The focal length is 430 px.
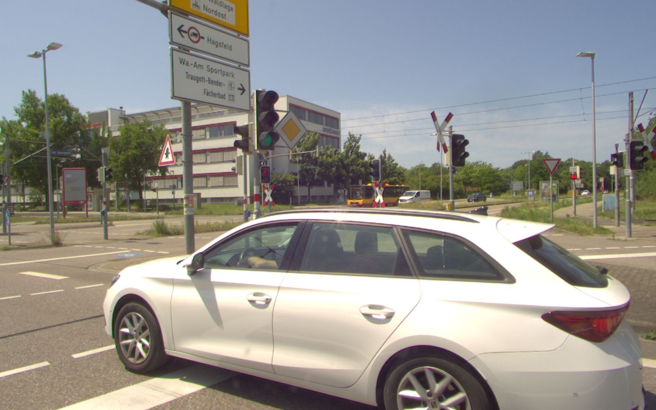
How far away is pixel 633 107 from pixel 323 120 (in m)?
47.4

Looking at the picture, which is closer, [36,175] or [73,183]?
[73,183]

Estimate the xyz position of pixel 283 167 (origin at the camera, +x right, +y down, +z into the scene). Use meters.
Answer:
(-6.31, -5.09, 60.66)

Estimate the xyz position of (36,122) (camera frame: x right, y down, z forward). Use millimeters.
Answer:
(-38938, -10597, 55271)

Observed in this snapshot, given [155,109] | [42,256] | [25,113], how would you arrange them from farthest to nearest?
[155,109], [25,113], [42,256]

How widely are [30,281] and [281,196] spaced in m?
46.2

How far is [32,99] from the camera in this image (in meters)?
55.2

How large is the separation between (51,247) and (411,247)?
15.7m

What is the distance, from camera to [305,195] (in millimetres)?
64184

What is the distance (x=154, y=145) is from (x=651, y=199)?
50.7 meters

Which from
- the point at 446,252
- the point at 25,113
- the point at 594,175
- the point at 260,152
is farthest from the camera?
the point at 25,113

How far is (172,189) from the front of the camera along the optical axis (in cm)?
6076

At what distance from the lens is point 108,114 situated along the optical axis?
68158mm

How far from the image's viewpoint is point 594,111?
1757cm

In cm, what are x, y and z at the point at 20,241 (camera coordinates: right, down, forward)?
(-1287, 145, 1737)

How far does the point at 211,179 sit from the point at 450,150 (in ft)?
158

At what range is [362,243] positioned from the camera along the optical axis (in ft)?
12.1

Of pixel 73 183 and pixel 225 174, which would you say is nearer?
pixel 73 183

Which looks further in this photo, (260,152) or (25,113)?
(25,113)

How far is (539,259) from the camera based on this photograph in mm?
2494

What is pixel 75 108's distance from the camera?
5793 centimetres

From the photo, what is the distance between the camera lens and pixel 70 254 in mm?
12475

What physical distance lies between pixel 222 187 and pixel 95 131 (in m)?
22.9
